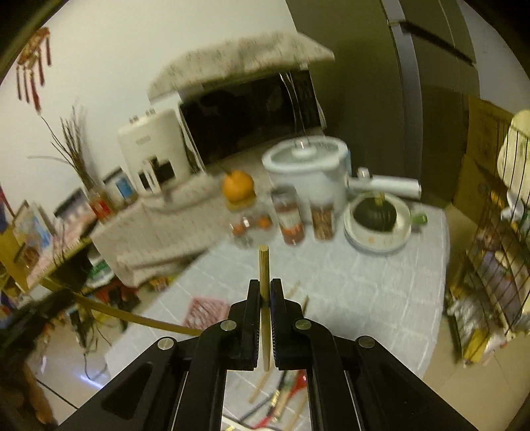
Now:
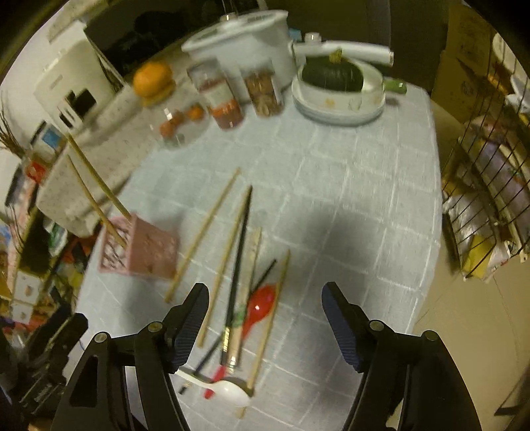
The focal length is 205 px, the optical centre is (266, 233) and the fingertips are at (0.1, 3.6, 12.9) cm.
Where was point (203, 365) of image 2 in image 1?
[248, 417]
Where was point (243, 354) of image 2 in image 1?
[285, 411]
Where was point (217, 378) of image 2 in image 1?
[259, 425]
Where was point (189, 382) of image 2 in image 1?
[232, 428]
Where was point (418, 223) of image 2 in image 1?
[421, 328]
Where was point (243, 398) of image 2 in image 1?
out of view
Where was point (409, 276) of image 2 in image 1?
[411, 363]
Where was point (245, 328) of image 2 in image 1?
[291, 392]
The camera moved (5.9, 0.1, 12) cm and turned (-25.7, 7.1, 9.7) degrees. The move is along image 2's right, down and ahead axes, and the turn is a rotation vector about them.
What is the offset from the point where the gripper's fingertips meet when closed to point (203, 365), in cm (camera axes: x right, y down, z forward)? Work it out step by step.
Same point in image 1: (248, 417)
Lens distortion: too large to triangulate
Depth ≈ 22.2 cm
Right of the camera ≈ -8.4 cm
Down from the camera ≈ 17.7 cm
Offset = (right, down, depth) − fingertips = (-8.4, 17.7, 22.2) − (0.1, 3.6, 12.9) = (-8.5, 14.1, 9.3) cm
Between the fingers? no
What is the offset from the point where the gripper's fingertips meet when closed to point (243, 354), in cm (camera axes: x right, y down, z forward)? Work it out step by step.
Same point in image 1: (285, 411)
Lens distortion: too large to triangulate
Depth ≈ 21.7 cm
Right of the camera ≈ -2.8 cm
Down from the camera ≈ 14.8 cm
Offset = (right, down, depth) − fingertips = (-2.8, 14.8, 21.7) − (0.1, 3.6, 12.9) = (-2.9, 11.2, 8.8) cm
Between the fingers? no
